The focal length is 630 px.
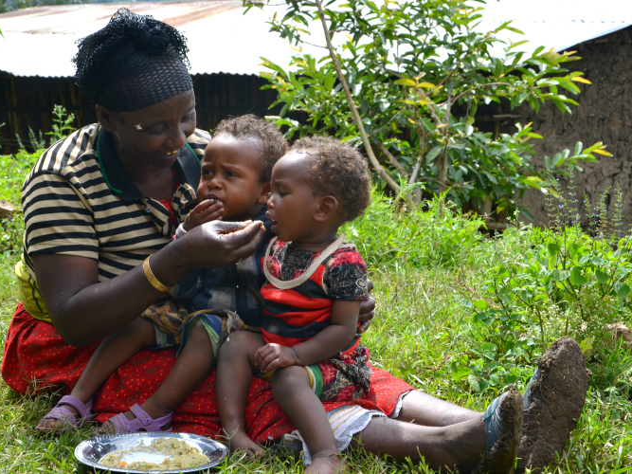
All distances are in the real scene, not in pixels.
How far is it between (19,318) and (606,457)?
228cm

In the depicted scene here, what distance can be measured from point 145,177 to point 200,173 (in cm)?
22

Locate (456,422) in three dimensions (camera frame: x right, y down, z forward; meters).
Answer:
(0.47, 0.62, 2.10)

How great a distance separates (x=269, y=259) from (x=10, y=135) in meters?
9.61

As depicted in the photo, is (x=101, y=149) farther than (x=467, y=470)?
Yes

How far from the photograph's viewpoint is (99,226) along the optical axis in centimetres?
229

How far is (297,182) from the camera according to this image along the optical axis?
2.18 m

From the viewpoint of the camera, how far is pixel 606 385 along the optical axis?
2.58m

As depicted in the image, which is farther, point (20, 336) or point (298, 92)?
point (298, 92)

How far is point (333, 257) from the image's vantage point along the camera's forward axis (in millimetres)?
2176

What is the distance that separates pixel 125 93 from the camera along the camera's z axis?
85.2 inches

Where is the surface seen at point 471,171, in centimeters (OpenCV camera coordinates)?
(140, -60, 570)

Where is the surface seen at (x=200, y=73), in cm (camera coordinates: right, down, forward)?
(-131, -185, 713)

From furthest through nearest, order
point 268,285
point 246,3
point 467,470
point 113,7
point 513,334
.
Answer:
point 113,7 → point 246,3 → point 513,334 → point 268,285 → point 467,470

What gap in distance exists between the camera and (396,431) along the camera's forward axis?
2.02 metres

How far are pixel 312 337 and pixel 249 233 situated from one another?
43 centimetres

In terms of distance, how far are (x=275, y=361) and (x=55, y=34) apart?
34.4 feet

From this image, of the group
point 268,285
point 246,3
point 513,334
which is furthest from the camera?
point 246,3

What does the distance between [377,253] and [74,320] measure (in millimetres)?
2751

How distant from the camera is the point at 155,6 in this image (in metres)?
13.1

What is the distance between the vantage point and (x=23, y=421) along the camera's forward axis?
230cm

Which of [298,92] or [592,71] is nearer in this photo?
[298,92]

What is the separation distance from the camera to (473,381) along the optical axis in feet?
8.22
